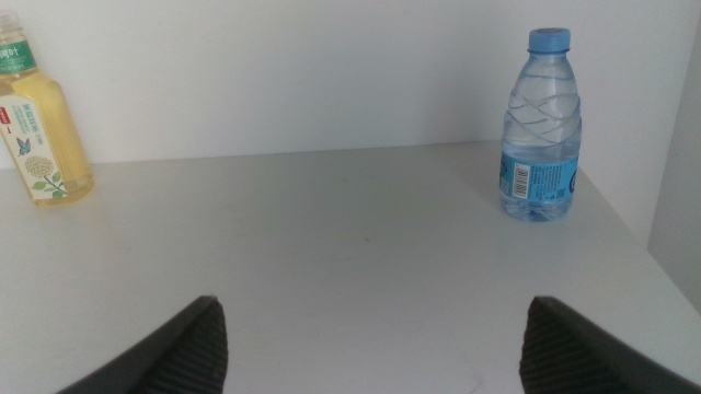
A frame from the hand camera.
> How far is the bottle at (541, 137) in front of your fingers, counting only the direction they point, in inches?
11.9
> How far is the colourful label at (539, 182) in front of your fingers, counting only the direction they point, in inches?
11.9
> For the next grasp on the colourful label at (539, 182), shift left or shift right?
right
